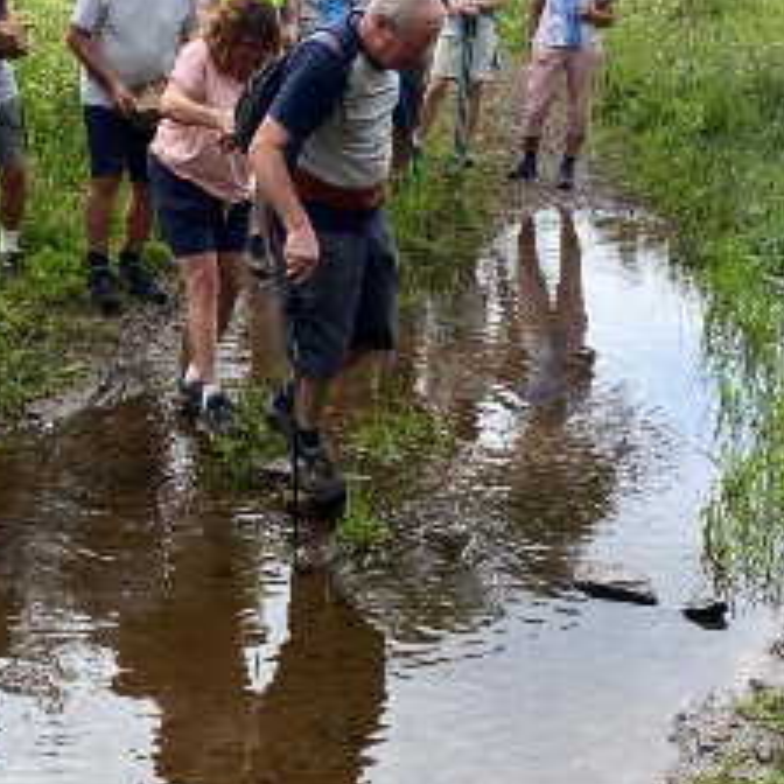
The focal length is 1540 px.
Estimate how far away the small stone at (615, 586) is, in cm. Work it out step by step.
Edges: (572, 580), (658, 594)
Real span: about 28.9 cm
Apparent span = sqrt((658 - 572)^2 + (594 - 580)^2) = 87 px
Depth = focal length * real span / apparent span = 1540 * 28.9 / 87 = 511.6 cm
